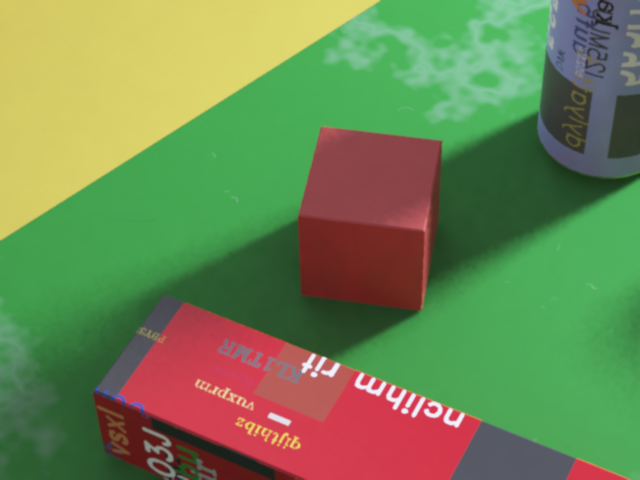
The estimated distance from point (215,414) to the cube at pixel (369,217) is 96mm.
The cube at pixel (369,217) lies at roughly 624mm from the camera.
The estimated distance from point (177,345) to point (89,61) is 1274mm.
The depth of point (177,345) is 598mm.
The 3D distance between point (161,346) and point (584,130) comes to 192mm.
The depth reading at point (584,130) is 674mm.
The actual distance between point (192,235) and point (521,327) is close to 134mm.
